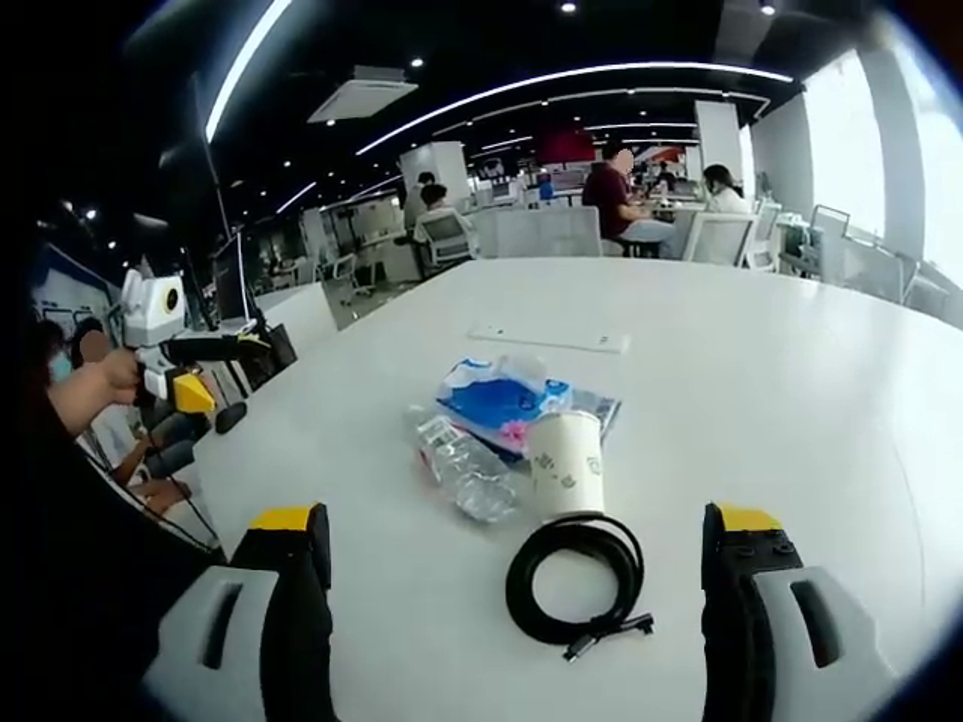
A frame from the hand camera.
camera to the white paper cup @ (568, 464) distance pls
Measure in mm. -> 238 millimetres
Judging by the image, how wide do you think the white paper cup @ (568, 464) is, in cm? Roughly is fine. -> 6 centimetres
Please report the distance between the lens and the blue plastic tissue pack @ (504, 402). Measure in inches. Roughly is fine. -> 14 inches
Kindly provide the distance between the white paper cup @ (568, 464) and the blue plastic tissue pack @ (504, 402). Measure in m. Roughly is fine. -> 0.13 metres
